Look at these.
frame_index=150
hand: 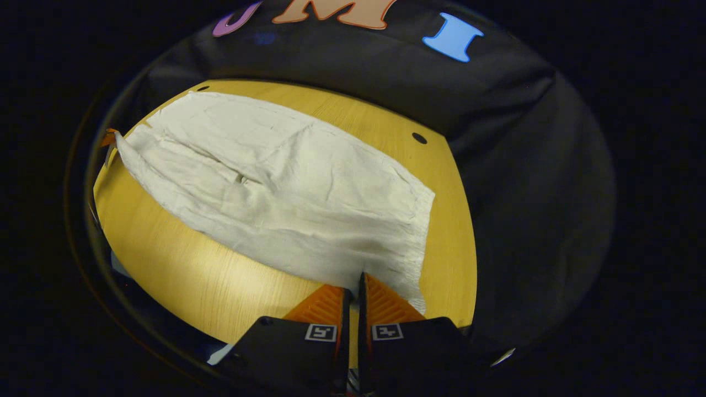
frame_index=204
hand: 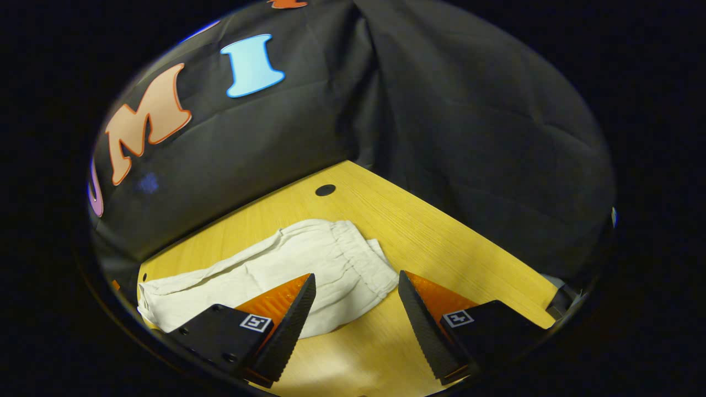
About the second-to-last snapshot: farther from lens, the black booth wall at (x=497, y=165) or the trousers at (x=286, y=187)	The black booth wall
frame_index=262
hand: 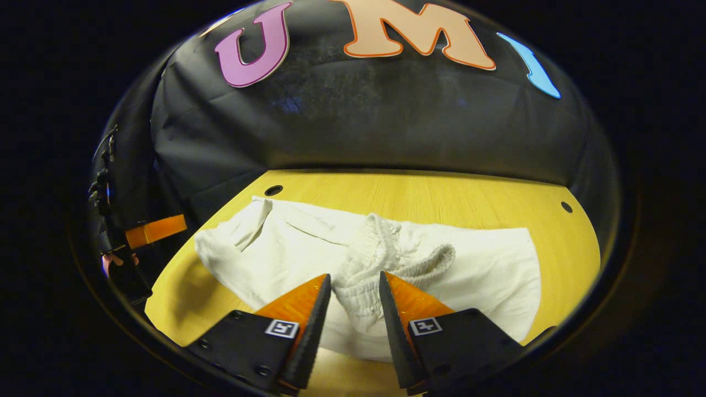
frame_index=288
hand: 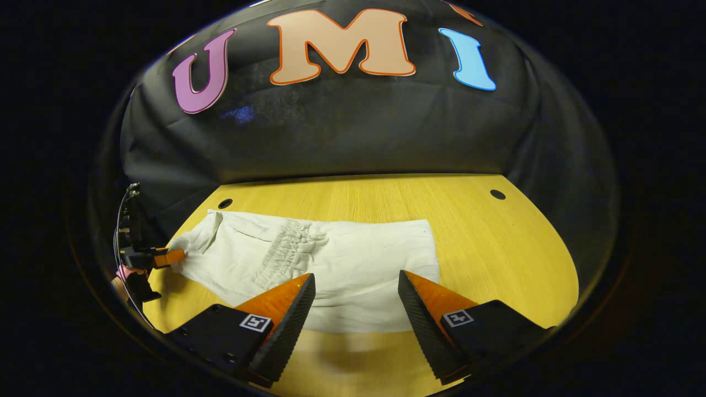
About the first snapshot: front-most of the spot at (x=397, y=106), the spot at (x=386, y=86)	The spot at (x=386, y=86)
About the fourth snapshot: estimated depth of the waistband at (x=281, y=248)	26 cm
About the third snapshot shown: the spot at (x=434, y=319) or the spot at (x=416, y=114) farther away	The spot at (x=416, y=114)
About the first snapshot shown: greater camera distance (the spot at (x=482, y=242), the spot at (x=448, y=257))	The spot at (x=482, y=242)
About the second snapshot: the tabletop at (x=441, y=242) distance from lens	24 cm
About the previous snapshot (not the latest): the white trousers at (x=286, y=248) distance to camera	28 cm
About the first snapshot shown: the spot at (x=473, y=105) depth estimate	43 cm
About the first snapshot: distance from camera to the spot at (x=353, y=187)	28 cm
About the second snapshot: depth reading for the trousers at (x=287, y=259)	27 cm
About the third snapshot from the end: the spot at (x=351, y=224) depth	29 cm
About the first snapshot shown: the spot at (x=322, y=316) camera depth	8 cm
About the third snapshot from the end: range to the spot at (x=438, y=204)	62 cm
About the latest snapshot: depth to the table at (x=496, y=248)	27 cm
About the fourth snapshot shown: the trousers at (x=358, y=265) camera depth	26 cm
